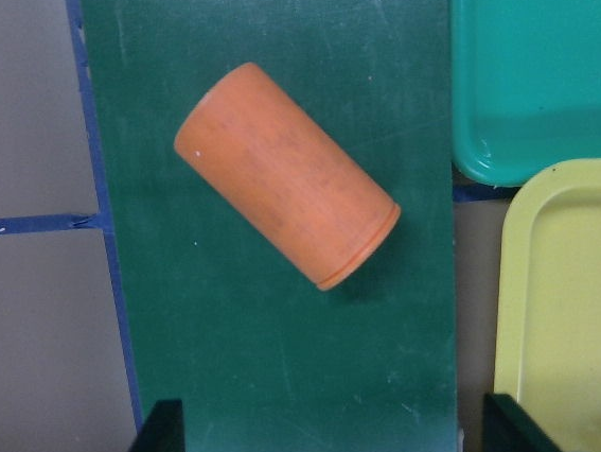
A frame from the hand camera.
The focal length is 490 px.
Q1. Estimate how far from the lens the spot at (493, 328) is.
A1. Seen from the camera, the spot at (493, 328) lies at a depth of 28.8 centimetres.

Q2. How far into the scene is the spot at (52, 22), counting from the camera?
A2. From the viewpoint of this photo, the spot at (52, 22) is 27.1 centimetres away.

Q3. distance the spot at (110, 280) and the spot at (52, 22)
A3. A straight line from the spot at (110, 280) to the spot at (52, 22) would be 15.0 centimetres long.

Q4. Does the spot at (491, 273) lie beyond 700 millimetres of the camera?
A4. no

